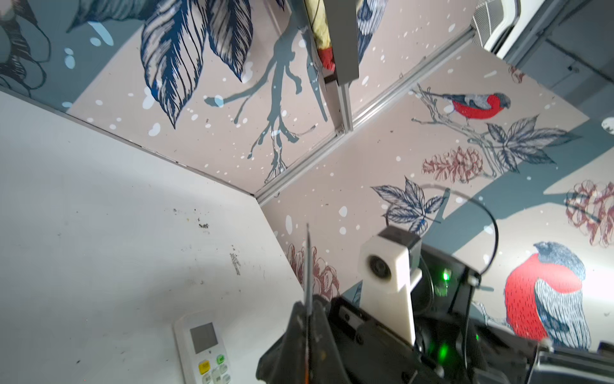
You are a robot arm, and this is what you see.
distance between the remote near (x=202, y=349) and pixel (x=328, y=330): 245 mm
nearest to cam (the remote near (x=202, y=349)|pixel (x=290, y=204)): The remote near (x=202, y=349)
distance from camera to pixel (x=328, y=330): 76 mm
farther one between pixel (x=257, y=258) and pixel (x=402, y=62): Pixel (x=402, y=62)
pixel (x=102, y=111) depth: 343 mm
spatial distance pixel (x=257, y=258) to pixel (x=300, y=99): 402 mm
